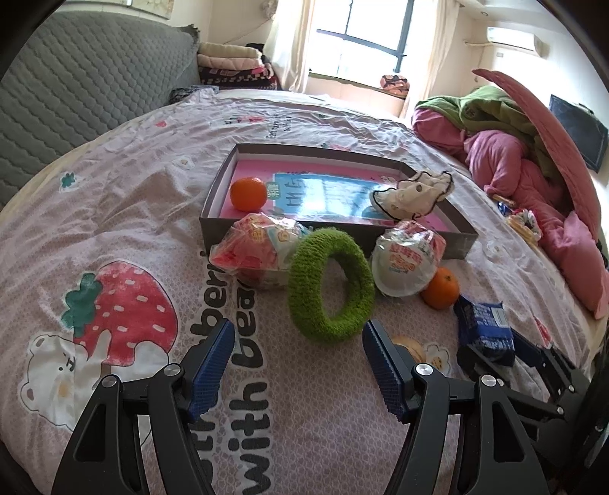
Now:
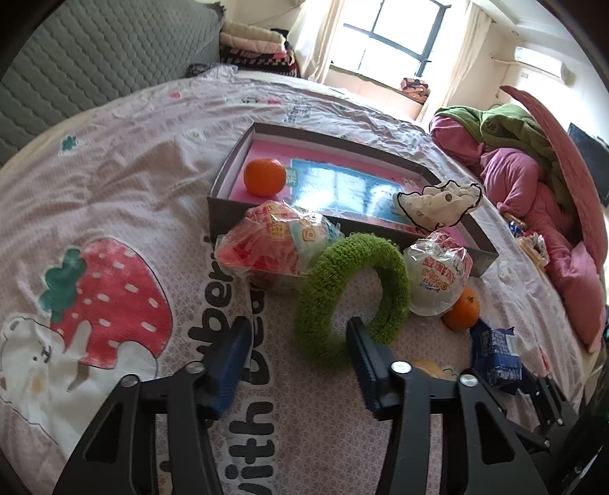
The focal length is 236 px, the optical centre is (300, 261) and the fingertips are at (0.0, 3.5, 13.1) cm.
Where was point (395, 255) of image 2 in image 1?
[352, 244]
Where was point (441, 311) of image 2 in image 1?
[415, 291]
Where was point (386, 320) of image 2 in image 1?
[358, 302]
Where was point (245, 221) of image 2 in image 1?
[231, 230]
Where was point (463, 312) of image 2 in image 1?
[442, 291]
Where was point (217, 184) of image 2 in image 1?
[207, 205]
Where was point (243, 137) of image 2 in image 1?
[227, 159]
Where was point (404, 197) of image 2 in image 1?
[380, 193]
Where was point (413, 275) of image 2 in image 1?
[382, 261]
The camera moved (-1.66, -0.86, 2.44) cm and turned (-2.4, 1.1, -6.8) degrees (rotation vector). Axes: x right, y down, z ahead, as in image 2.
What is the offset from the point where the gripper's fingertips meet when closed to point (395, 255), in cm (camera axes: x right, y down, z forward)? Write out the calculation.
Same point in image 1: (352, 244)
Lens distortion: too large to triangulate
Depth by eye ~ 11.8 cm
Right of the camera ~ 5.0 cm
Down from the camera ~ -0.3 cm
Offset = (right, down, depth) - fingertips = (5.0, -0.3, 11.8) - (0.0, 3.5, 13.1) = (5.0, -3.8, -1.3) cm
Would closing now pinch that exact spot? no
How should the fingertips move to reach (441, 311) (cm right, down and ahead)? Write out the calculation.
Same point in image 1: (415, 291)
Lens distortion: too large to triangulate
Depth by eye ~ 13.6 cm
Right of the camera ~ 9.5 cm
Down from the camera ~ 3.4 cm
Offset = (right, down, depth) - fingertips = (9.5, 3.4, 13.6) - (0.0, 3.5, 13.1) = (9.5, -0.1, 0.5) cm
Would closing now pinch that exact spot? no
